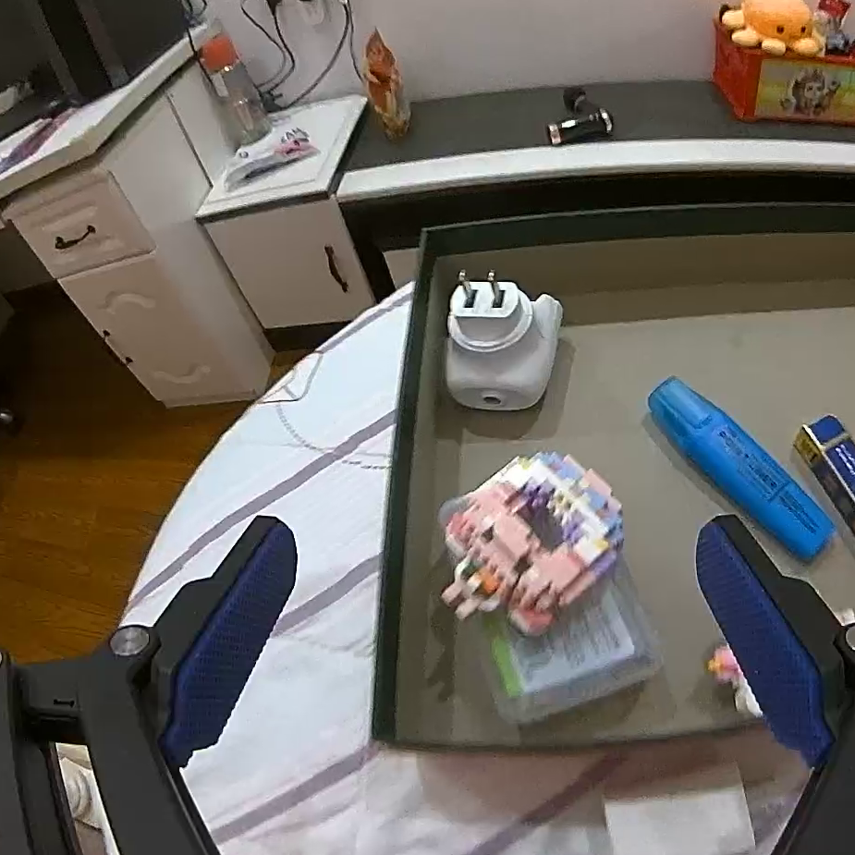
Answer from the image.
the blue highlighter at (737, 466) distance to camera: 22 cm
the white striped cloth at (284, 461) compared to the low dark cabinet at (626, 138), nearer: the white striped cloth
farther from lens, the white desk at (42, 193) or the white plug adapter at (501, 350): the white desk
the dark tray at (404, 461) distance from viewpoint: 21 cm
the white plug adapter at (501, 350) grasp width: 5 cm
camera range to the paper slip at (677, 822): 14 cm
